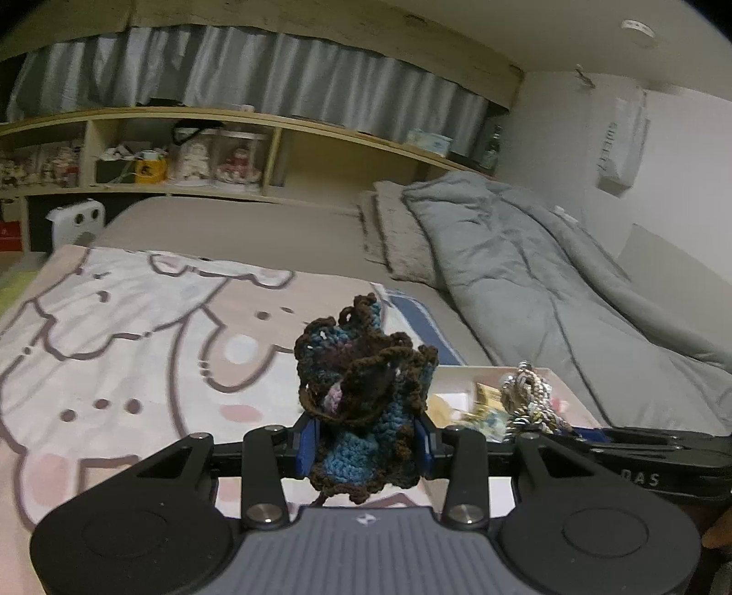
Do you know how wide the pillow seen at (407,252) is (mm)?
about 118 mm
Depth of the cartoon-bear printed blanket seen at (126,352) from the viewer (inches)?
about 14.4 in
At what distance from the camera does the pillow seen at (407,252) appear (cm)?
about 89.0 cm
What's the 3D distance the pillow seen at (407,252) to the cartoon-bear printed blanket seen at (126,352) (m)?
about 0.715 m
